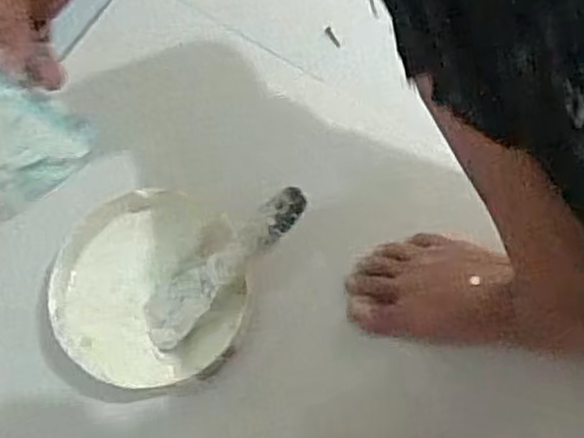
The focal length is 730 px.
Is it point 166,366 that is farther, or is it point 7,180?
point 166,366

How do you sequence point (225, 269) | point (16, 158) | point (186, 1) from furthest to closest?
point (186, 1)
point (225, 269)
point (16, 158)

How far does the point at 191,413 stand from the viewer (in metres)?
0.707

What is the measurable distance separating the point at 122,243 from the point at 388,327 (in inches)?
10.28

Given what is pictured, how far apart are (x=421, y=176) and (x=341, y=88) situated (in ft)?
0.420

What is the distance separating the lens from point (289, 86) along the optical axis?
788 millimetres

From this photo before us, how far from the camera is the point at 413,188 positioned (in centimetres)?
77.7

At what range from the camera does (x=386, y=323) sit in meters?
0.674

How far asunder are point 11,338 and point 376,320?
343mm

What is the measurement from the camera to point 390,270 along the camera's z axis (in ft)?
2.273

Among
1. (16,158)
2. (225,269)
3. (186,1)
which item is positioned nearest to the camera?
(16,158)

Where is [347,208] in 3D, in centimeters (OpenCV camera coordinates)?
(5.9, -1.1, 78.2)

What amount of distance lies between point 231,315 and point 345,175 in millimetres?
212

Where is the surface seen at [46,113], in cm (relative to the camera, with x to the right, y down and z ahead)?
(-10.8, -4.6, 32.5)

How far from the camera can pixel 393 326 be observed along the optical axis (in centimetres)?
67.2

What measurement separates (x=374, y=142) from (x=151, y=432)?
14.52 inches

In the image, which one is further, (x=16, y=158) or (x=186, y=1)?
(x=186, y=1)

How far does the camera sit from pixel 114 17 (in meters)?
0.746

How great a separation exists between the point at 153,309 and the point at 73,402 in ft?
0.386

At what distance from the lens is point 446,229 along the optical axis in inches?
30.30

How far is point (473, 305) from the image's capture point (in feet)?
2.118

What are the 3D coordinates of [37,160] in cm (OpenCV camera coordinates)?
(-11.5, -2.6, 33.1)
